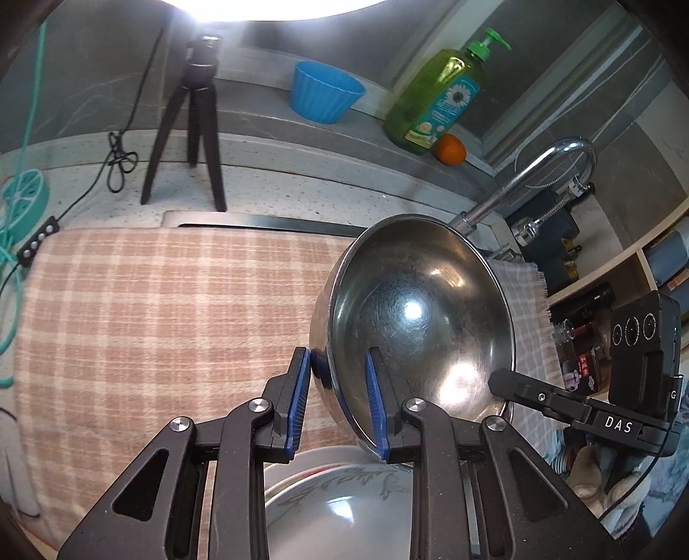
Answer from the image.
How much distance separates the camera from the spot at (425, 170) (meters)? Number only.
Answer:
0.442
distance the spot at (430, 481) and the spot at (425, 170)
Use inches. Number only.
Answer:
19.4
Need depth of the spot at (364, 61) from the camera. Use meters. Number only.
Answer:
0.340
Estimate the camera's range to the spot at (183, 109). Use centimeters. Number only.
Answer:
23.8
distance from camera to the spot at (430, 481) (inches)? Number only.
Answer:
1.9
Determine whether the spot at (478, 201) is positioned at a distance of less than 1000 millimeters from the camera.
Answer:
Yep.
